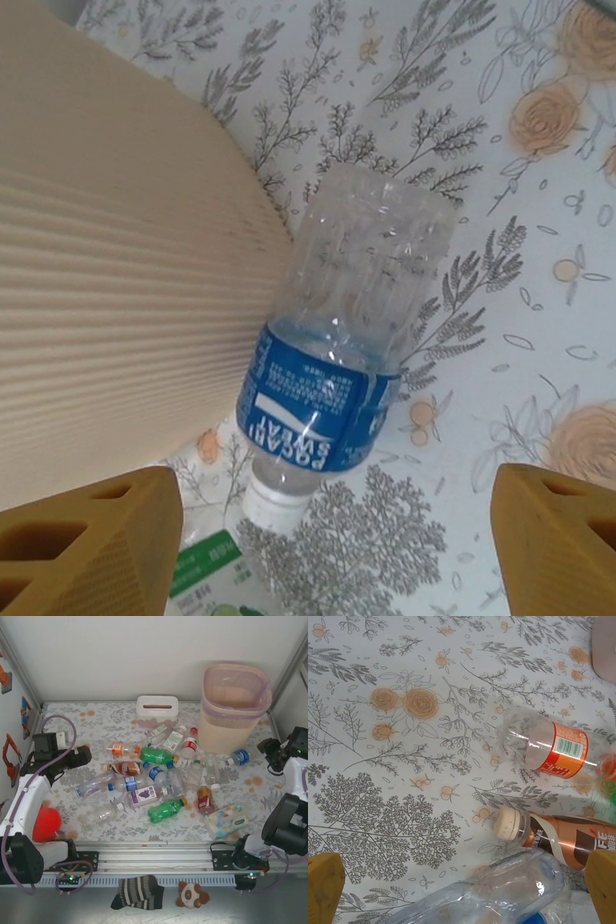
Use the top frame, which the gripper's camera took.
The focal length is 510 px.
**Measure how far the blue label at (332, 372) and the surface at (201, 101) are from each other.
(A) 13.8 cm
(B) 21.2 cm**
(B) 21.2 cm

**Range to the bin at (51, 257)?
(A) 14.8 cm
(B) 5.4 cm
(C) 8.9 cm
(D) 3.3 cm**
(A) 14.8 cm

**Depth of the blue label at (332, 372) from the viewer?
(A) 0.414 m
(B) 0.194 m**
(B) 0.194 m

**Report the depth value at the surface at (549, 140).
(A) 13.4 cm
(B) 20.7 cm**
(B) 20.7 cm

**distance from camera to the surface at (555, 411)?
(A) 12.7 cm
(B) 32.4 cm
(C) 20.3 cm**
(C) 20.3 cm

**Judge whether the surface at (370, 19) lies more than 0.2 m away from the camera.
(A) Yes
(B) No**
(A) Yes

